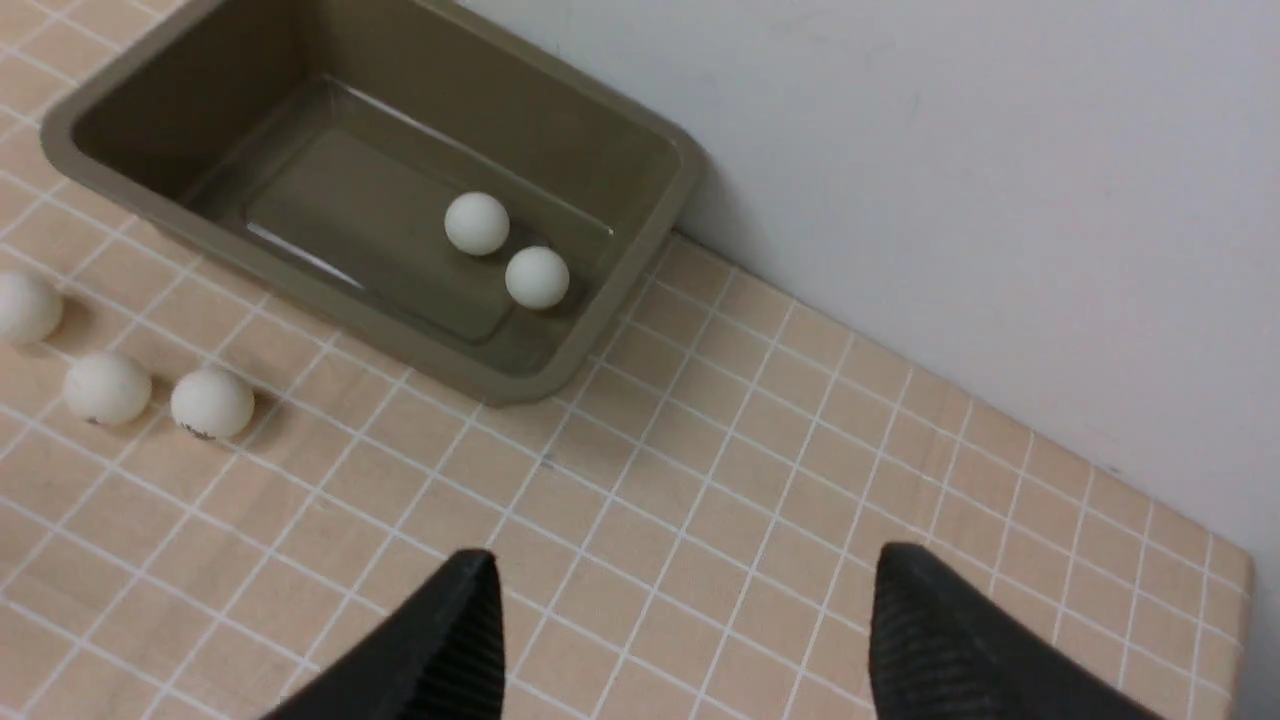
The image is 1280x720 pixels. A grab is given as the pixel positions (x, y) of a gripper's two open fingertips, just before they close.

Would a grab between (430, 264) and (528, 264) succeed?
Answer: No

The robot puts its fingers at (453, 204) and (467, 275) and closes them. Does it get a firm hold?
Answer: Yes

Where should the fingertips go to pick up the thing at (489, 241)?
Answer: [[428, 232], [522, 244]]

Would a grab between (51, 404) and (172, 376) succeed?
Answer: Yes

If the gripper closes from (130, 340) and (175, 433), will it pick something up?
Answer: No

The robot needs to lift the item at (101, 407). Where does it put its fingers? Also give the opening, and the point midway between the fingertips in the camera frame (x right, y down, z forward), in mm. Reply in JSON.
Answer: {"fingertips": [[56, 428], [172, 375]], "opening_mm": 61, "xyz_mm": [-293, 13, 491]}

